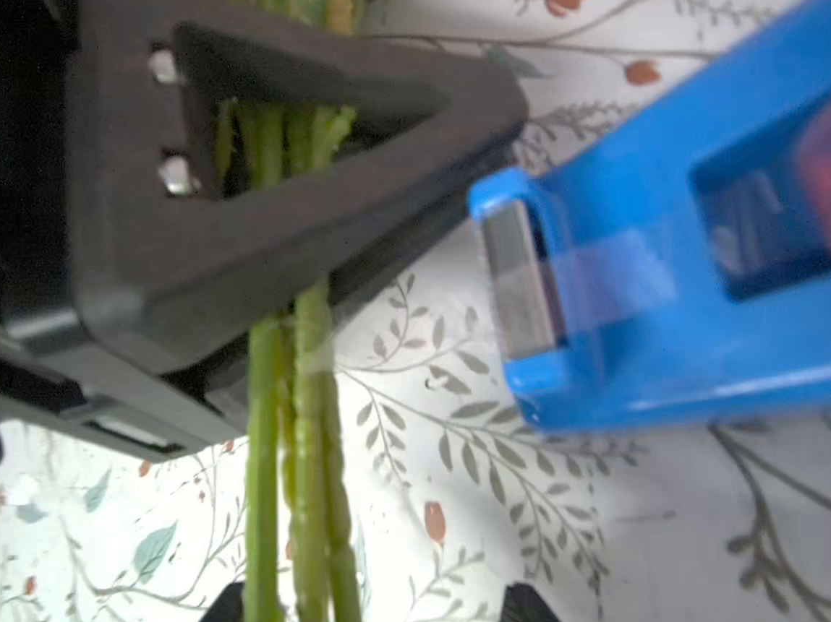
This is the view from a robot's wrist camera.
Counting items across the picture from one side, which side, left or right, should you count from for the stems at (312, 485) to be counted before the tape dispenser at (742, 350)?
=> left
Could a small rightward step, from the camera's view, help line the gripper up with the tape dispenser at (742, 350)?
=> yes
